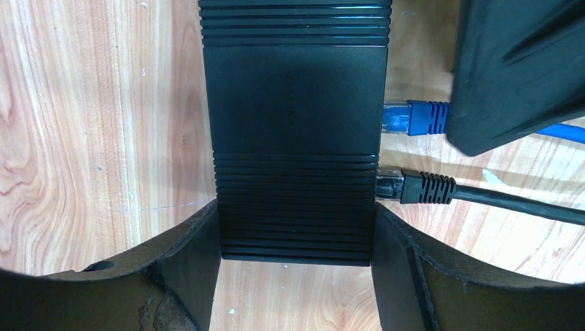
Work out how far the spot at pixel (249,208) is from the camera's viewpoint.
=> 12.9 centimeters
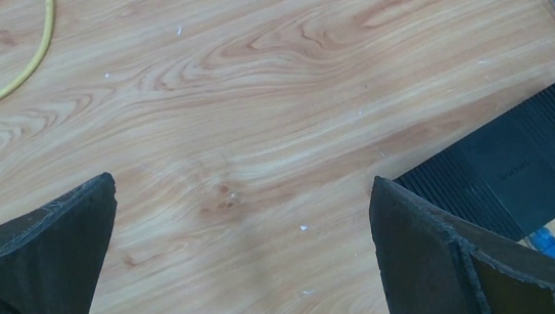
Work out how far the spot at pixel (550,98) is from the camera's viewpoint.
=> 28.2 centimeters
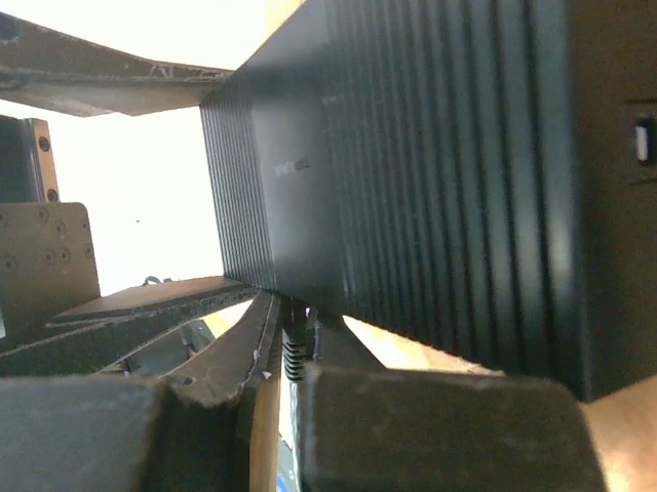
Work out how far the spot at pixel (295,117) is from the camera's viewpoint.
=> 10.2 centimeters
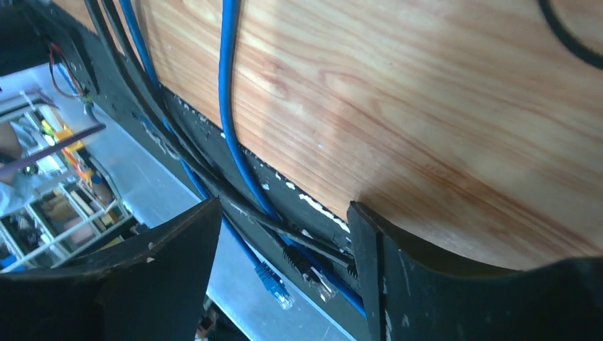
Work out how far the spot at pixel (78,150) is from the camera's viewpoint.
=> 68.4 centimeters
